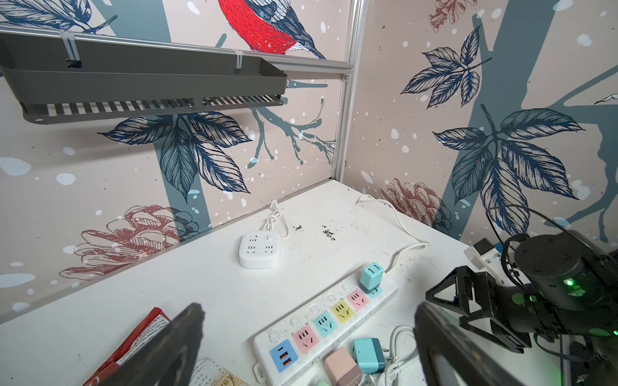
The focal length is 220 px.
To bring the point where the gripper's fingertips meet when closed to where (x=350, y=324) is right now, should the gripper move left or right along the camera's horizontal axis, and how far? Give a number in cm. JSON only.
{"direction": "right", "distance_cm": 7.6}

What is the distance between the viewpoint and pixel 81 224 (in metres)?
0.446

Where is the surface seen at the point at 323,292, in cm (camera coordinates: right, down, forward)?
(3.4, 21.1, 47.2)

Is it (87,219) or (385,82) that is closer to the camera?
(87,219)

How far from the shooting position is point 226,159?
627 millimetres

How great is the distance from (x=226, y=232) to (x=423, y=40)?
0.752 metres

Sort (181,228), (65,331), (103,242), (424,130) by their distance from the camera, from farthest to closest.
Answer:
(424,130)
(181,228)
(103,242)
(65,331)

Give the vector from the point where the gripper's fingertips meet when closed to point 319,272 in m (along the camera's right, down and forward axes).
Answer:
(0.029, 0.136, 0.423)

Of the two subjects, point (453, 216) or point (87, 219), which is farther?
point (453, 216)

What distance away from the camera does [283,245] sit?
1.918ft

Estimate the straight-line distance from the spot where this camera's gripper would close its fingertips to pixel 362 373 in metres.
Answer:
0.329

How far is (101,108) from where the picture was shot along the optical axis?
11.68 inches

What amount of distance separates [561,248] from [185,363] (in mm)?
369

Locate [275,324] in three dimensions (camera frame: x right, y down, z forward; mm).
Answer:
(-61, 239, 408)

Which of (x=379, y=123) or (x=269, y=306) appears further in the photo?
(x=379, y=123)

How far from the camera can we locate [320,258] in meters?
0.554

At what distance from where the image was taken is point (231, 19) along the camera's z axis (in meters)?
0.512

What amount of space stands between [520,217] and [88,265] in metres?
1.051

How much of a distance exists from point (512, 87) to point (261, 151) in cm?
66.6

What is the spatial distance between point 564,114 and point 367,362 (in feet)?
2.037

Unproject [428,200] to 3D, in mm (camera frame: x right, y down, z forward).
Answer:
(411, 41, 737)

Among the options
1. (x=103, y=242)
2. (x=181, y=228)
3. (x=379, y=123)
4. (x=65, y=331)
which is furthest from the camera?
(x=379, y=123)

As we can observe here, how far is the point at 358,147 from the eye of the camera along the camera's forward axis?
88.9 cm

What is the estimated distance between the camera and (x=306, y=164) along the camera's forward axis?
2.825ft

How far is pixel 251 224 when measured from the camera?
0.654m

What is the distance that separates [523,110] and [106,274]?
1028 millimetres

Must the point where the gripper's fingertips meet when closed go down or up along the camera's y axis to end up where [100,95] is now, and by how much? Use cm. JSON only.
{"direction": "up", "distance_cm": 16.6}
